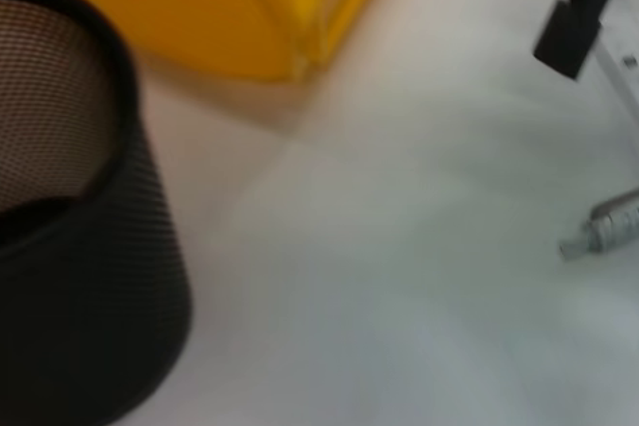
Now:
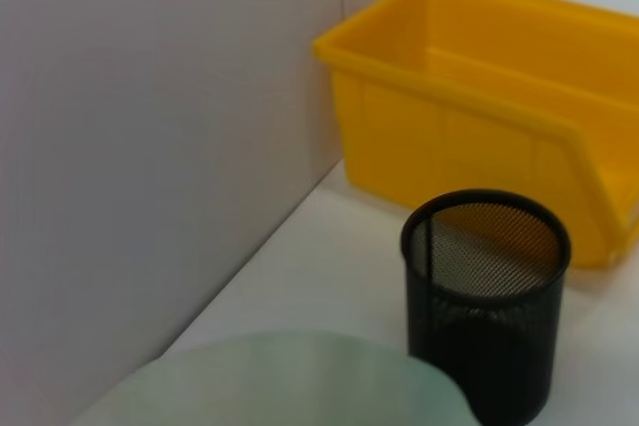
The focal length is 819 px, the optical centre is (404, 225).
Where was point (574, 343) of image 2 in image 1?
[244, 224]
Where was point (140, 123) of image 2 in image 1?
out of view
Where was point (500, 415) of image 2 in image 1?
[76, 410]
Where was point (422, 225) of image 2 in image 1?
out of view
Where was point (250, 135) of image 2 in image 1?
out of view
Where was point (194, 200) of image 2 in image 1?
out of view
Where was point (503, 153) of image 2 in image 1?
out of view
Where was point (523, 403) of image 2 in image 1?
[121, 381]
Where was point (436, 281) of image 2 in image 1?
out of view
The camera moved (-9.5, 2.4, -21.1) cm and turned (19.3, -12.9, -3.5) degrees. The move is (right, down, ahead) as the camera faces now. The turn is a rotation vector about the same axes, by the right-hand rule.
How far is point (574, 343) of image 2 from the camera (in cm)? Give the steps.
Same point in image 1: (244, 224)
Lens distortion: small
Corrected for the turn = (244, 224) rotated by (-19.3, 12.9, 3.5) degrees = (420, 504)
Shift in y = 504 - 343 = 161 px
Pixels from centre = 504 - 225 = 279 px
Depth = (focal length * move down - pixels from centre * move ahead) / shift = (819 * 2.4 - 279 * (-21.1)) / 161 = (1965.6 - (-5886.9)) / 161 = 7852.5 / 161 = 48.8 cm
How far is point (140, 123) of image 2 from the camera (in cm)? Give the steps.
Same point in image 1: out of view, so can't triangulate
Depth: about 41.8 cm
